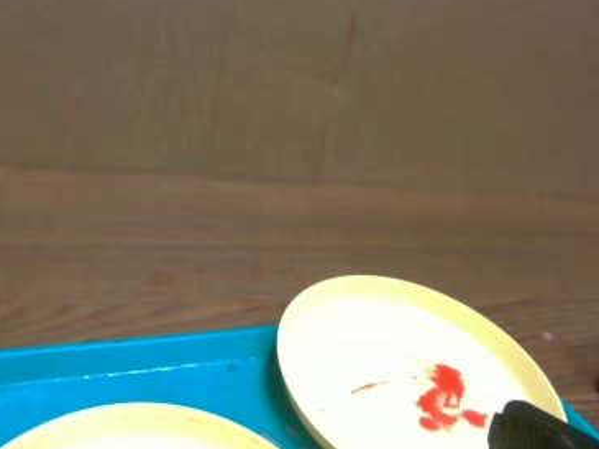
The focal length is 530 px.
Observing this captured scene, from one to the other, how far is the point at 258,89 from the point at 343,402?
0.397 meters

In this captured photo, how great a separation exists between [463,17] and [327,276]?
1.250 feet

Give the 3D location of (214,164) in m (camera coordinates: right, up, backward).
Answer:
(-0.105, 0.072, -0.640)

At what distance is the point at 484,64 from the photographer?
706 millimetres

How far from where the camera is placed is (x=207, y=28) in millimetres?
567

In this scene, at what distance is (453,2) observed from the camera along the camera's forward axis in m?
0.653

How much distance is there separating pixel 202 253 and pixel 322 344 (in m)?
0.162

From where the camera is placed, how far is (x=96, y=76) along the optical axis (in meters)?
0.548

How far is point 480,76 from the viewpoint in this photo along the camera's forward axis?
2.338ft

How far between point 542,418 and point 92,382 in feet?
0.920

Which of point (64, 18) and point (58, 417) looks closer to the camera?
point (58, 417)

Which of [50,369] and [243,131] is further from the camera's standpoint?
[243,131]

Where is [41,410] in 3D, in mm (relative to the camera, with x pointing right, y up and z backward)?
(-144, -104, -280)

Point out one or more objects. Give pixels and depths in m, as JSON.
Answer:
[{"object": "table", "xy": [86, 251], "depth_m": 0.440}]

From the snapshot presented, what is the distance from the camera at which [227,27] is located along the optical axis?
574mm

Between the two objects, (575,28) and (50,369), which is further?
(575,28)

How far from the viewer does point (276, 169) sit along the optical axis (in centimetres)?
67.1

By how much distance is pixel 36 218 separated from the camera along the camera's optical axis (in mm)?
468
